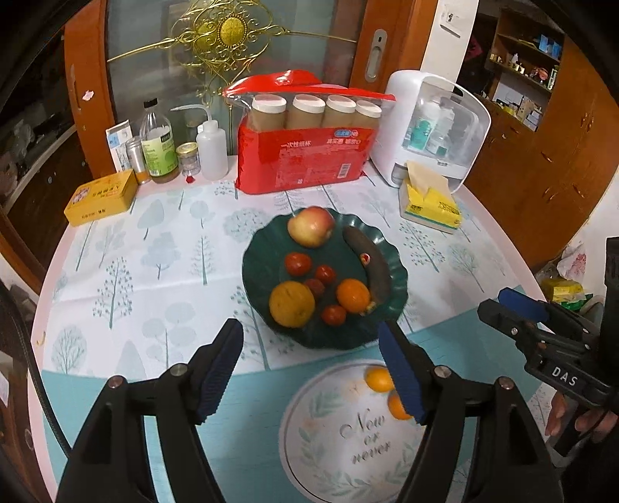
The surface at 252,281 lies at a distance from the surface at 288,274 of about 0.058 m.
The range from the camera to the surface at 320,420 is 0.233 m.
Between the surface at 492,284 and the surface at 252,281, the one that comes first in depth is the surface at 252,281.
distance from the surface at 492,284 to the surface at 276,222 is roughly 0.459 m
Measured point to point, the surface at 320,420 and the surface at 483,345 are 0.300 m apart.
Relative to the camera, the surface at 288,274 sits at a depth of 0.345 m.
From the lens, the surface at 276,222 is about 0.378 m away.
